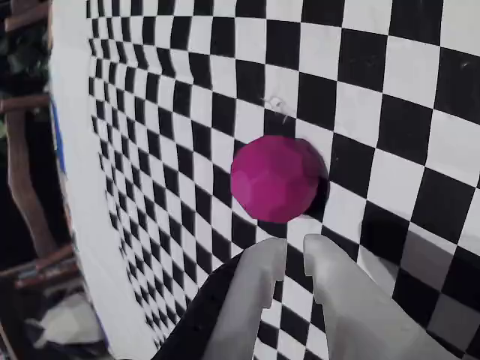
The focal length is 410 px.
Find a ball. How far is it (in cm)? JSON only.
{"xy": [277, 178], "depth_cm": 14.5}
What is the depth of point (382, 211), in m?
0.145
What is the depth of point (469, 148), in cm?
11.3
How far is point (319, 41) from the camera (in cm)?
14.7
